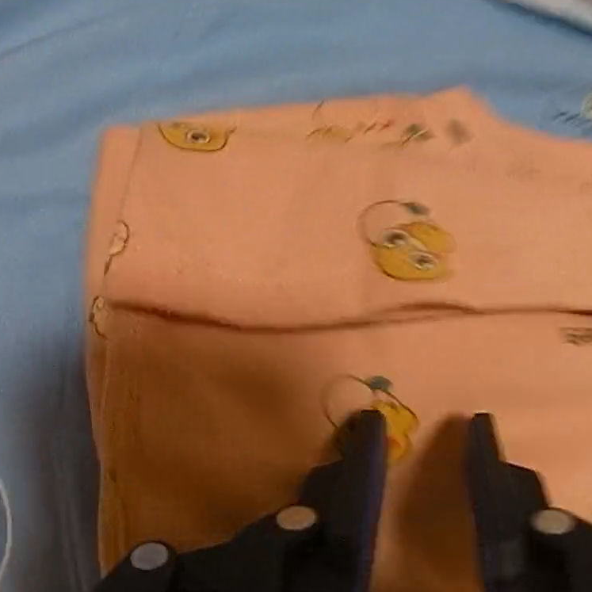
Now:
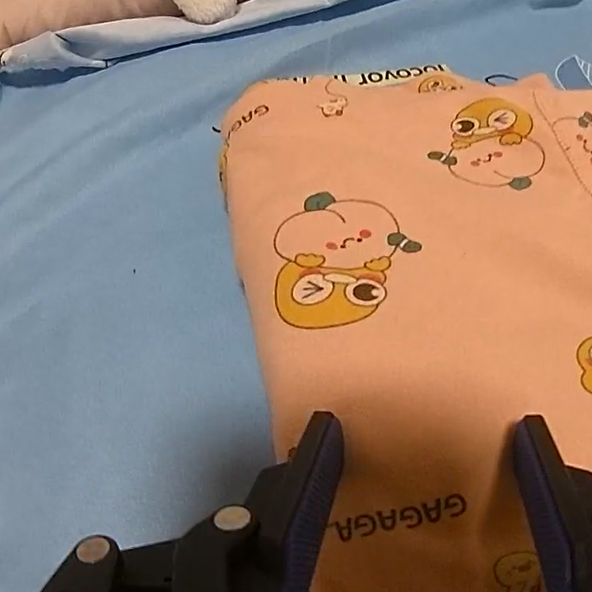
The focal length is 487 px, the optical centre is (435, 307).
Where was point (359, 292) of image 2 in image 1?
moved
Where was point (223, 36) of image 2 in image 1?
[511, 3]
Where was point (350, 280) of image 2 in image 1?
moved
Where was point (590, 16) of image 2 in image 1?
out of view
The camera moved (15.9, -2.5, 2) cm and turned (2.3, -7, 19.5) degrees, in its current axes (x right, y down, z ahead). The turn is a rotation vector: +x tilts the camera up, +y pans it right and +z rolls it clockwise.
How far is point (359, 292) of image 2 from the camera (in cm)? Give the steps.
In image 1: it moved, so can't triangulate
Estimated depth ≈ 13.8 cm
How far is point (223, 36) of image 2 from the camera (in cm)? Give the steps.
In image 1: (511, 3)
Lens distortion: too large to triangulate
Estimated depth ≈ 26.6 cm
